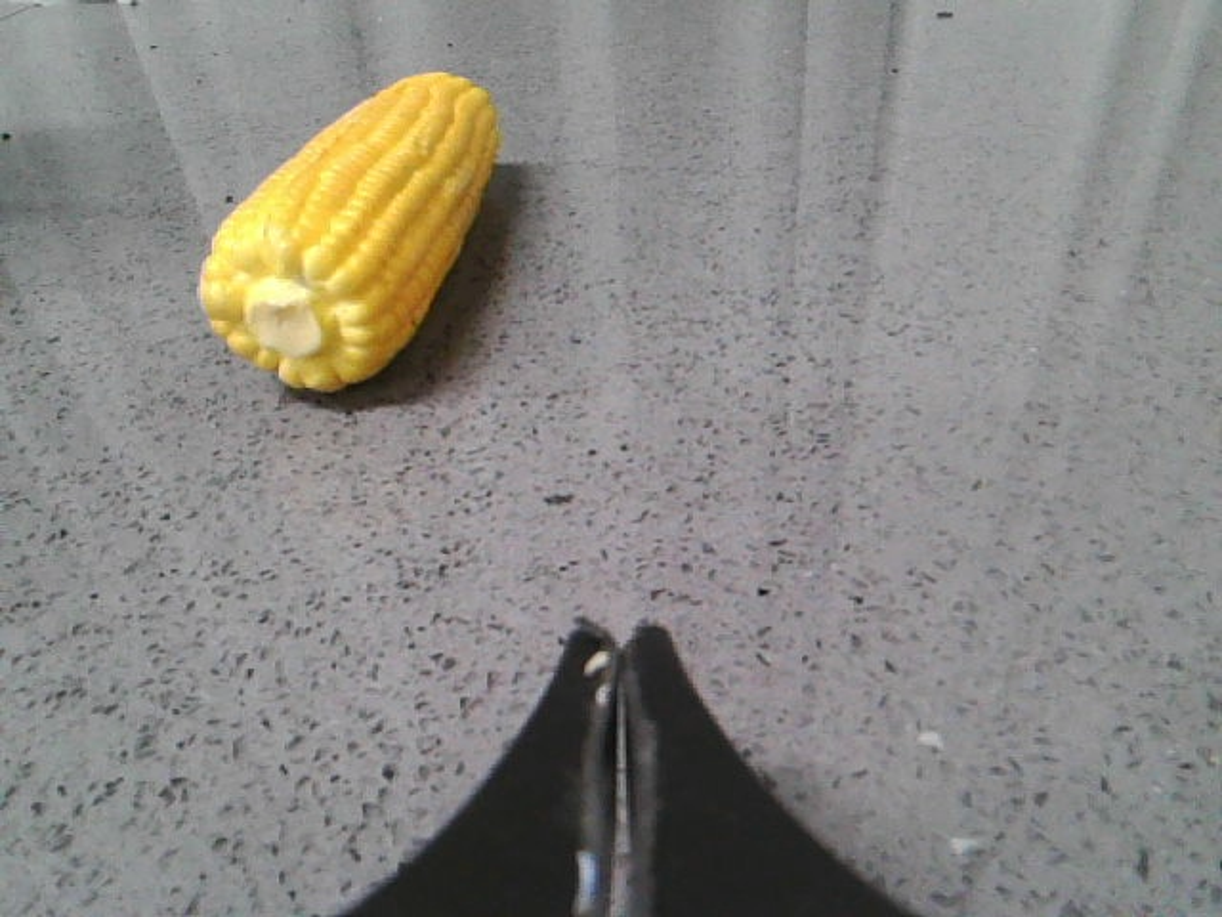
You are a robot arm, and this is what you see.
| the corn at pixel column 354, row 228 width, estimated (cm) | 5.0 |
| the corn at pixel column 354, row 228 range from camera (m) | 0.217 |
